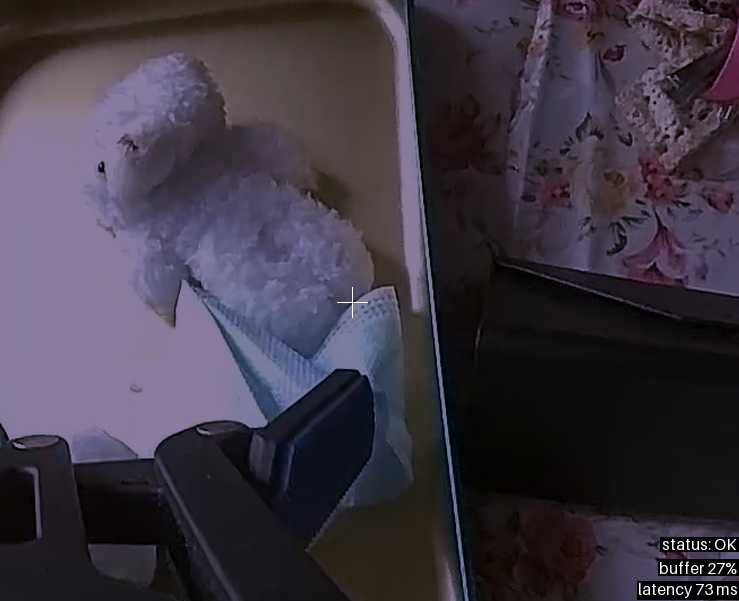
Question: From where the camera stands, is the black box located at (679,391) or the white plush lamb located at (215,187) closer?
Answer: The black box

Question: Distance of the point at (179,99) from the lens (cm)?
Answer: ~25.8 cm

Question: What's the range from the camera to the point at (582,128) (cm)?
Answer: ~28.5 cm

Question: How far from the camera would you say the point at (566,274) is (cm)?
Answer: ~25.9 cm

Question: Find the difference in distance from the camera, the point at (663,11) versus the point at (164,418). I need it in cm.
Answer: ~4.9 cm

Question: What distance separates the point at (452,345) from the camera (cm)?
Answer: ~25.9 cm

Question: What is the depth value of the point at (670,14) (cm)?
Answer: ~27.3 cm

